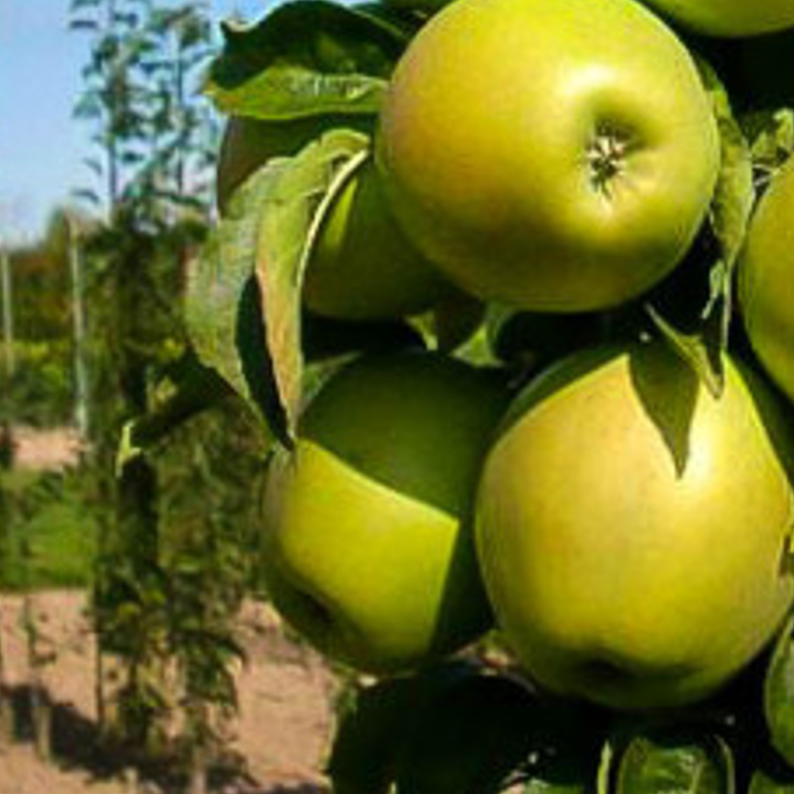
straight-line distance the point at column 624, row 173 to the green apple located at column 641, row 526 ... 7 cm
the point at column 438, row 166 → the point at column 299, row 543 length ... 10 cm
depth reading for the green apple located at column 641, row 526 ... 66 cm
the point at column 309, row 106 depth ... 72 cm
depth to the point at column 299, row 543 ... 71 cm
